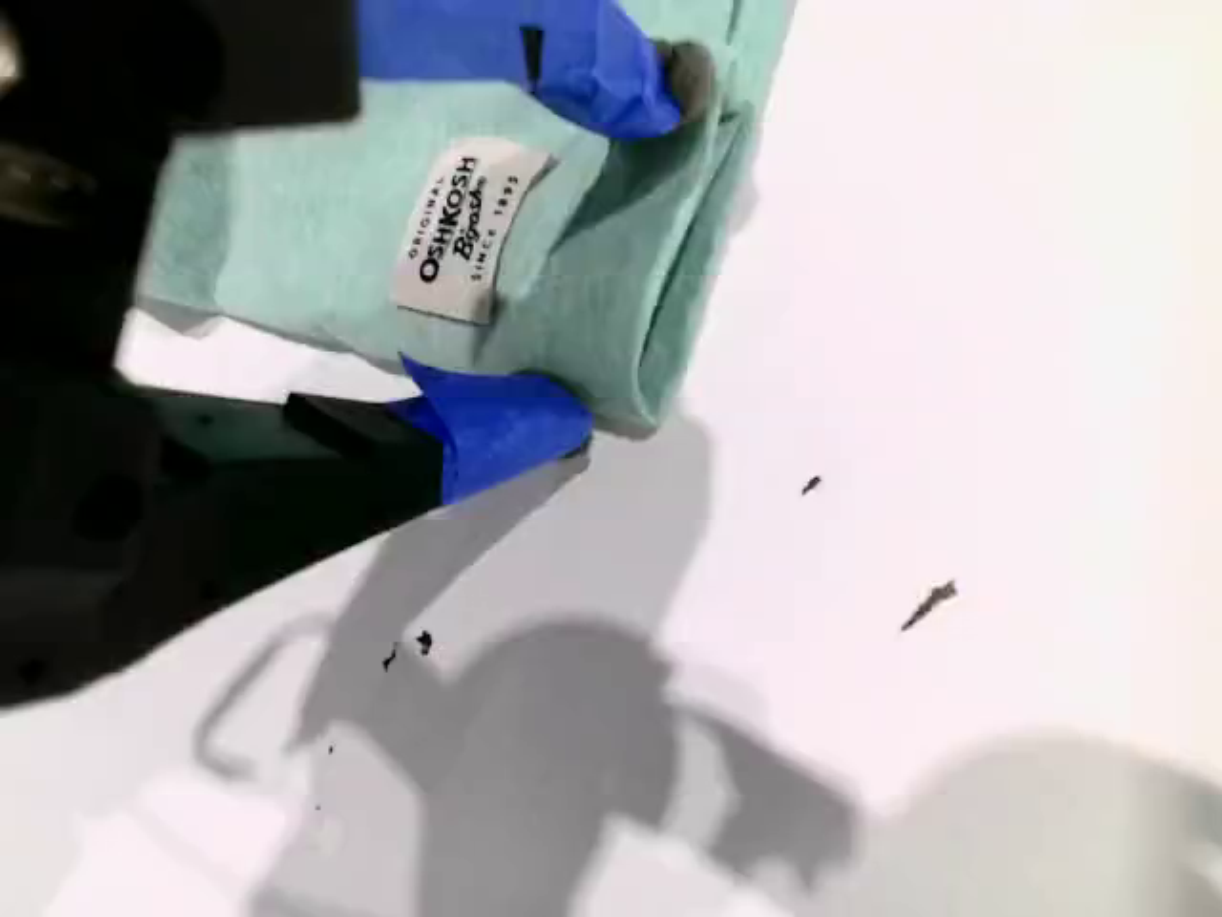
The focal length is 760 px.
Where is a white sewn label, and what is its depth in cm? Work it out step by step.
Location: (482, 180)
Edges: (433, 315), (499, 138)
Apparent size = √((499 − 433)² + (315 − 138)²) = 189 px
True size ≈ 2.6 cm
Depth = focal length × true size / apparent size = 760 × 2.6 / 189 = 10.5 cm
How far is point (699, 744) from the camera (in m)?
0.08
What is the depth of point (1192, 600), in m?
0.07
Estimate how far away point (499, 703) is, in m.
0.10
